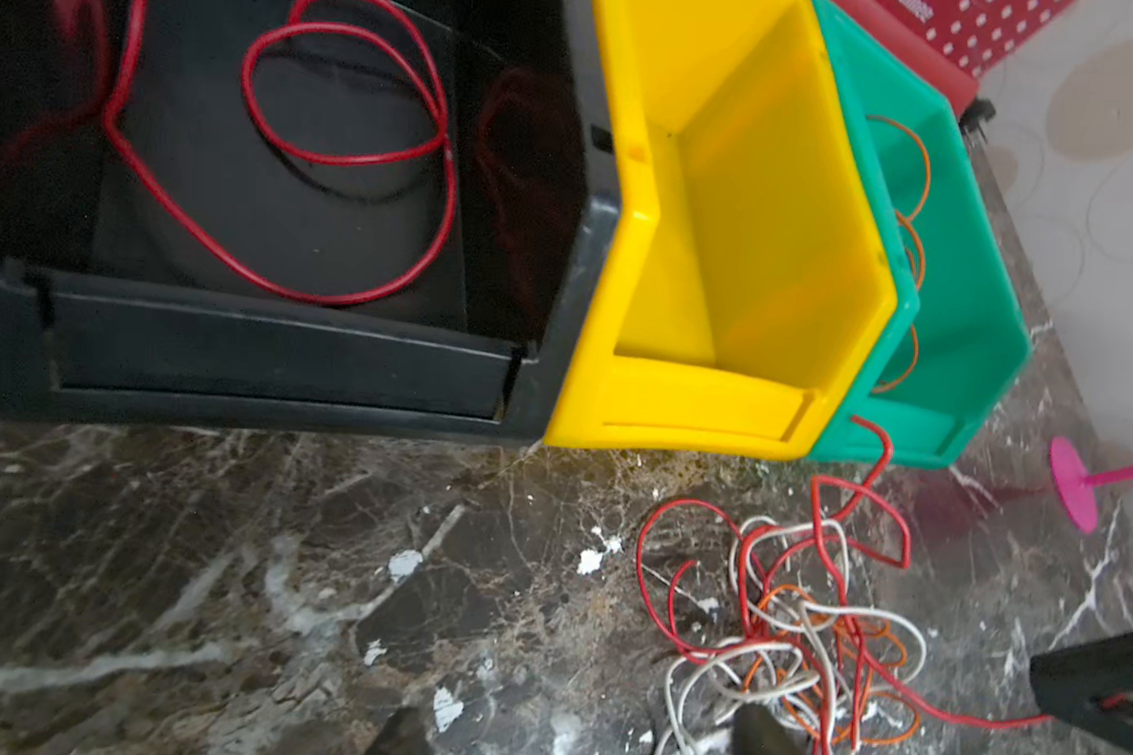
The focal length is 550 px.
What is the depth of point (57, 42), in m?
0.108
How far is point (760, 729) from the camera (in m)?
0.085
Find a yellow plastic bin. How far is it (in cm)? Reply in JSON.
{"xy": [739, 313], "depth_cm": 24.3}
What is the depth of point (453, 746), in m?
0.151
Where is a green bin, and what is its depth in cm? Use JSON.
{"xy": [971, 330], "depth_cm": 27.1}
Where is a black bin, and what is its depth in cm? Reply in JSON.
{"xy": [86, 317], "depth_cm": 9.9}
